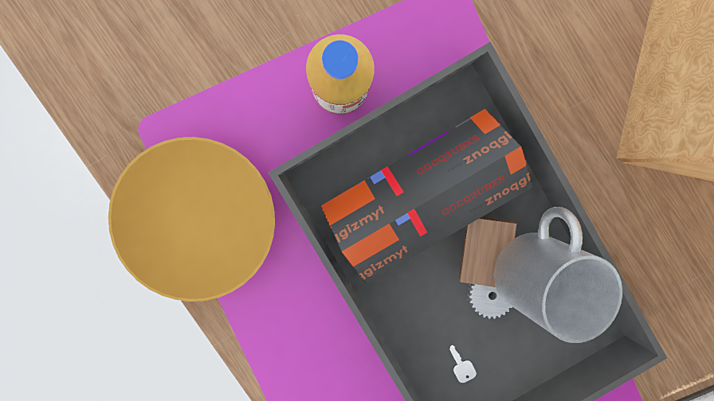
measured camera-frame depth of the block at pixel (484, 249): 61.8 centimetres
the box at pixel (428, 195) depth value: 56.6 centimetres
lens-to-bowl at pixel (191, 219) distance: 65.5 centimetres
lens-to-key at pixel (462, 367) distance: 67.3 centimetres
